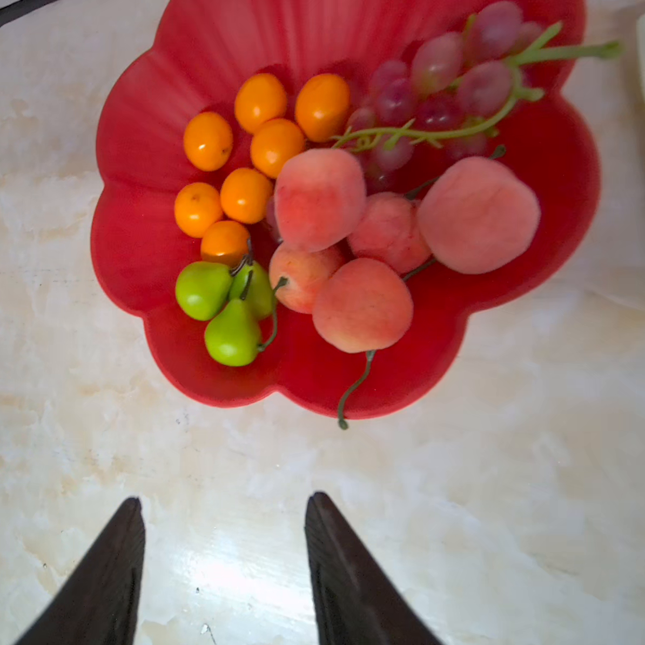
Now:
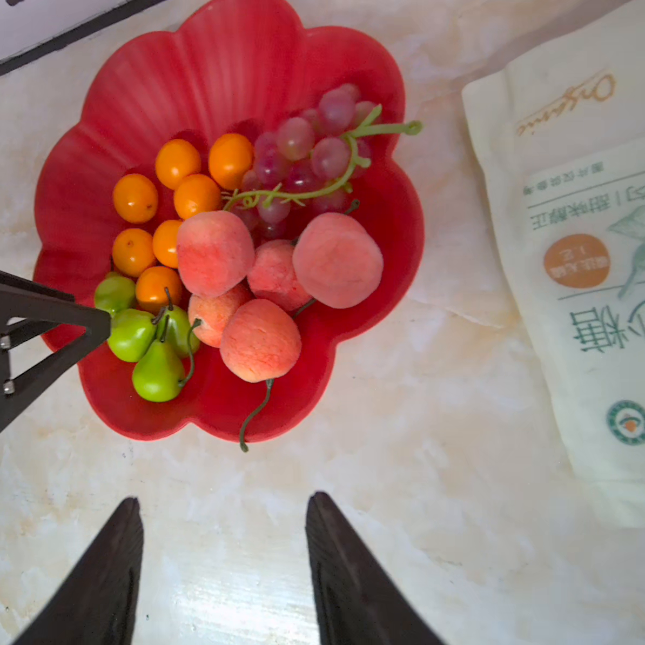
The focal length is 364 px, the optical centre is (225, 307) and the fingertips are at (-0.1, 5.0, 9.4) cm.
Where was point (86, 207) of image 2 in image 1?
[151, 147]
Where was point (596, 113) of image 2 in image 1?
out of view
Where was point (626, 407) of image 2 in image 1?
out of view
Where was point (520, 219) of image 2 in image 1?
out of view
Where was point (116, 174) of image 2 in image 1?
[188, 111]
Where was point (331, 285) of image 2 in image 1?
[479, 242]
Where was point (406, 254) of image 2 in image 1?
[570, 213]
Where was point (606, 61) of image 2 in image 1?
out of view
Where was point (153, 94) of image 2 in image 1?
[238, 18]
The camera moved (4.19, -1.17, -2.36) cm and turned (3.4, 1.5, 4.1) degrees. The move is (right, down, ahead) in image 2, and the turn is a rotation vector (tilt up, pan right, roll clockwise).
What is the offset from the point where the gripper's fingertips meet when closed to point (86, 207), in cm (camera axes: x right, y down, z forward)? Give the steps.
In image 1: (151, 147)
Lens distortion: small
With the camera's turn undone = (151, 147) rotated by (-3.4, -1.5, -4.1) degrees = (133, 177)
Disparity in x = 133 − 86 = 47 px
Pixels from centre = 133 − 225 = -92 px
Depth = (focal length × move right − pixels from centre × move ahead) ÷ disparity = (364 × 4.19 − (-92) × (-2.36)) ÷ 47 = (1525.16 − 217.12) ÷ 47 = 1308.04 ÷ 47 = 27.8 cm
Right of the camera ≈ -10.6 cm
Down from the camera ≈ -7.1 cm
From the fingertips = (right, down, depth) − fingertips = (-10.6, -7.1, 27.8) − (-0.1, 5.0, 9.4) = (-10.5, -12.1, 18.4) cm
Would closing now pinch that exact spot? no
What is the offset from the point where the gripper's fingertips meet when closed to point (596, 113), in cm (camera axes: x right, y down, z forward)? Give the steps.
In image 1: out of view, so can't triangulate
Depth ≈ 16.7 cm
Right of the camera ≈ 17.1 cm
Down from the camera ≈ -8.3 cm
From the fingertips = (right, down, depth) − fingertips = (17.1, -8.3, 16.7) − (-0.1, 5.0, 9.4) = (17.2, -13.3, 7.3) cm
Would closing now pinch that exact spot? no
